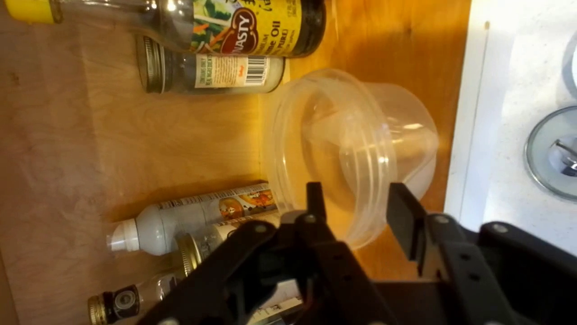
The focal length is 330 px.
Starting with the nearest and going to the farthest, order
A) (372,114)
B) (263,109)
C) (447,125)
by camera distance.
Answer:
(372,114)
(447,125)
(263,109)

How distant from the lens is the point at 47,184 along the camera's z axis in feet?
1.070

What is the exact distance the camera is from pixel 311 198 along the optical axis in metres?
0.146

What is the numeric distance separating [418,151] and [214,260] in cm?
14.6

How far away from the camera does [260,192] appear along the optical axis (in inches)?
15.72

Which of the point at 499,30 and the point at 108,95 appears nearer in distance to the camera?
the point at 499,30

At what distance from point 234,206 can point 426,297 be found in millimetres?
304

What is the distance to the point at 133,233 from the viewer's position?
33.3cm

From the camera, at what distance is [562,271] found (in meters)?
0.096

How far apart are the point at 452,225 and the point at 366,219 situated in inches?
2.48

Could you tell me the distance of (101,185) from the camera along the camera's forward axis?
353mm

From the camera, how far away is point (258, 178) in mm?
457

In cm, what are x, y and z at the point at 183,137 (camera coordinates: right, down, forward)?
(-12.7, -3.1, 38.8)

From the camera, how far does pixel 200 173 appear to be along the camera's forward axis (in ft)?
1.345

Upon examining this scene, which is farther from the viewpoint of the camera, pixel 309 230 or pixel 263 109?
pixel 263 109

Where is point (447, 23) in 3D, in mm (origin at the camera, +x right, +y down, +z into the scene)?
(94, -84, 198)

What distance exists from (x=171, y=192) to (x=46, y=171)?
12.2 cm

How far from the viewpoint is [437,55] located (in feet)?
0.676

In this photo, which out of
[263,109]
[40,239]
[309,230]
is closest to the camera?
[309,230]

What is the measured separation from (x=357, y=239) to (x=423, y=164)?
6.5 centimetres

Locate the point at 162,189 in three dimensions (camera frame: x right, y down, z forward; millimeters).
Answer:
(-151, 30, 389)

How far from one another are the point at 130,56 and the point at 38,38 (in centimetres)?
7.5

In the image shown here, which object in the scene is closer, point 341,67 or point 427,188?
point 427,188
